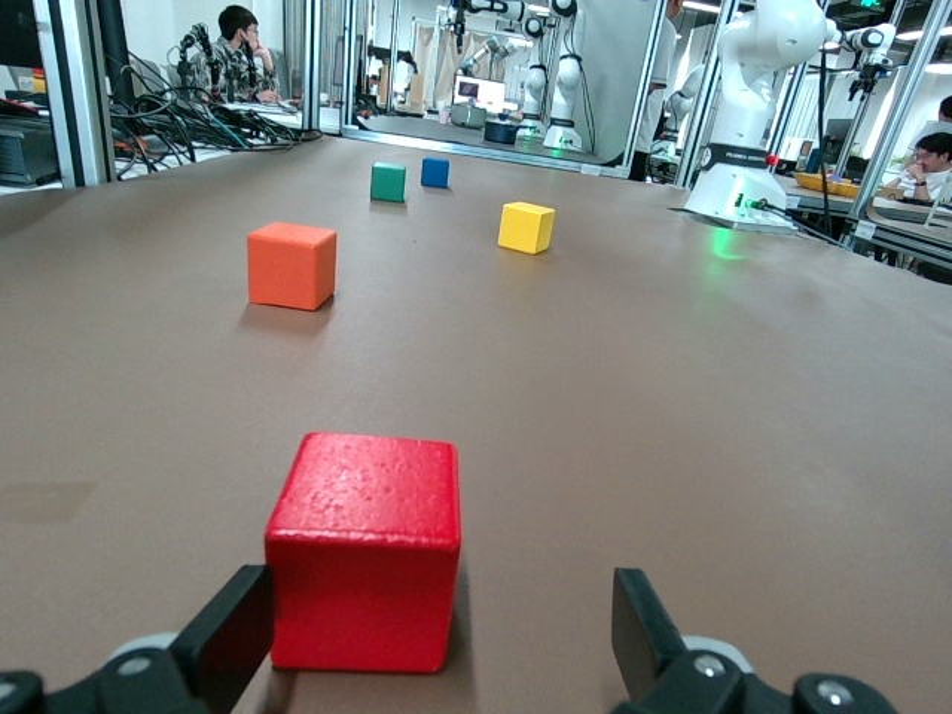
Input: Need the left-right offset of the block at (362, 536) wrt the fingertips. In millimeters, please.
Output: Left 19 millimeters
